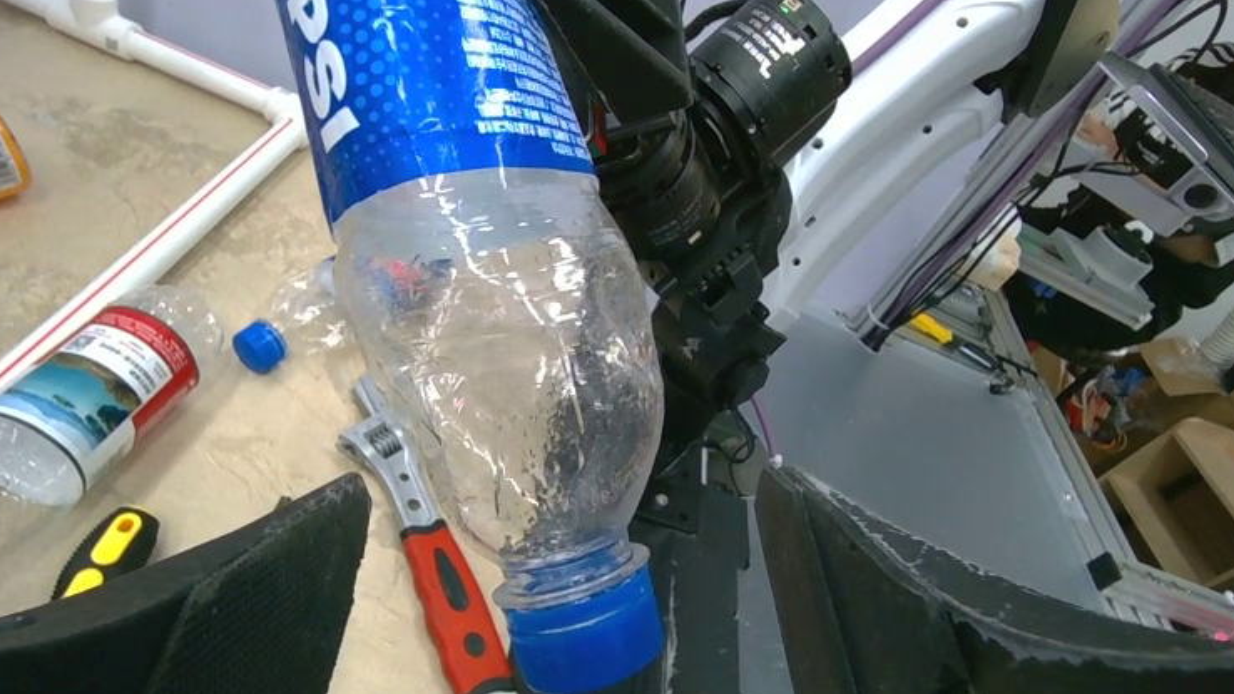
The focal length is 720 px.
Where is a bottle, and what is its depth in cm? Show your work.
Position in the image: (490, 293)
Edge pixels: (362, 352), (626, 246)
Apparent size = √((626 − 362)² + (352 − 246)²) = 284 px
True size ≈ 5.3 cm
Depth = focal length × true size ÷ apparent size = 720 × 5.3 ÷ 284 = 13.4 cm
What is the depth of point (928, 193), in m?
0.731
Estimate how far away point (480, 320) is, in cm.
12.3
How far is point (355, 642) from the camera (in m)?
0.385
